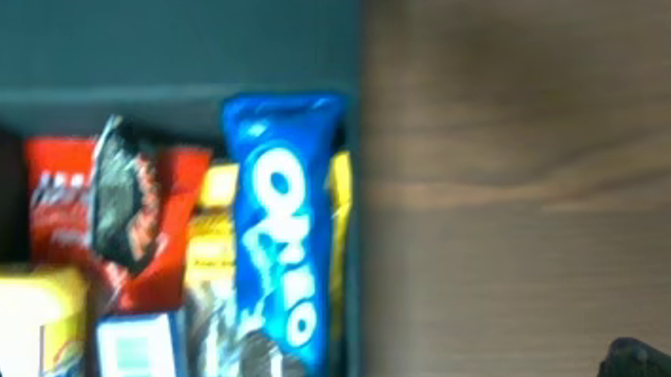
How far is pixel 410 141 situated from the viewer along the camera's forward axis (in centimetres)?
36.7

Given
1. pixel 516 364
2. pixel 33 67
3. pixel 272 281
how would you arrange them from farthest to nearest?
1. pixel 516 364
2. pixel 33 67
3. pixel 272 281

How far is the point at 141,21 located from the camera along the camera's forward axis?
292mm

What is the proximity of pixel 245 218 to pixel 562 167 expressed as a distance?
193 mm

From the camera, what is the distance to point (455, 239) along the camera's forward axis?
35.6 cm

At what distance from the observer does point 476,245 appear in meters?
0.355

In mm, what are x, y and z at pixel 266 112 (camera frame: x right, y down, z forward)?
(-32, -35, 281)

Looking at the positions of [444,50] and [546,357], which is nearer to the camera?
[546,357]

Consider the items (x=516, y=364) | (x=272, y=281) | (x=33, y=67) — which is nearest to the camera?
(x=272, y=281)

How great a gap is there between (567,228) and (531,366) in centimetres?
7.9

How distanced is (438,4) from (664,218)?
0.179 m

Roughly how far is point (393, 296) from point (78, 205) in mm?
180

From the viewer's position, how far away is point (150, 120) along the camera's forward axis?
306 millimetres

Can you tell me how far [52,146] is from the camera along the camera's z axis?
334mm

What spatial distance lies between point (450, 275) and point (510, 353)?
2.04 inches

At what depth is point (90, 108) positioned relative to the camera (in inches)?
11.70

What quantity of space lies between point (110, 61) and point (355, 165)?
12.9 centimetres

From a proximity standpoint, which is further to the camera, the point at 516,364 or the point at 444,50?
the point at 444,50

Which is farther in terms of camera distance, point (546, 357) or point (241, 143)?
point (546, 357)

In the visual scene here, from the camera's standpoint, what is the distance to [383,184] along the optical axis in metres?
0.362

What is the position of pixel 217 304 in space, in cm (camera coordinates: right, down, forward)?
(-5.8, 5.6, 29.9)

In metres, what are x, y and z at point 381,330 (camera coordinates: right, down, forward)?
(0.025, 0.079, 0.349)

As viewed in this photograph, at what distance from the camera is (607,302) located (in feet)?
1.144
